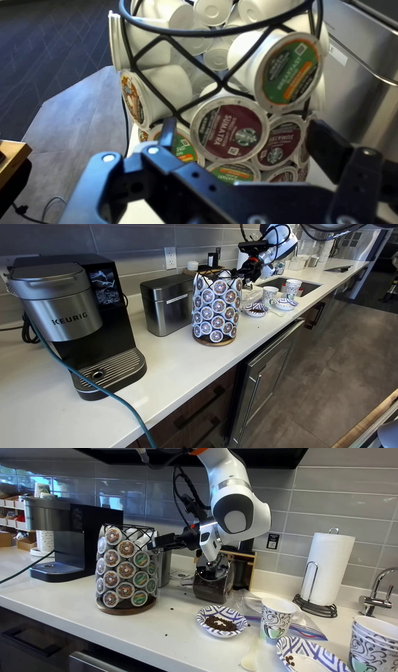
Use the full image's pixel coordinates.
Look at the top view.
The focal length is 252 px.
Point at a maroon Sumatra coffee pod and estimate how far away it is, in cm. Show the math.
Location: (230, 132)
Endpoints: (190, 128), (269, 128)
Size in pixels = 269 - 190 = 79 px
True size ≈ 5.1 cm
Distance = focal length × true size / size in pixels = 252 × 5.1 / 79 = 16.3 cm
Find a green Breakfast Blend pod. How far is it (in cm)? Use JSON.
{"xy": [288, 73], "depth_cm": 14.9}
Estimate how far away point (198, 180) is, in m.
0.089
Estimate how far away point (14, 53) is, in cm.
272.4
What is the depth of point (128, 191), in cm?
11.3
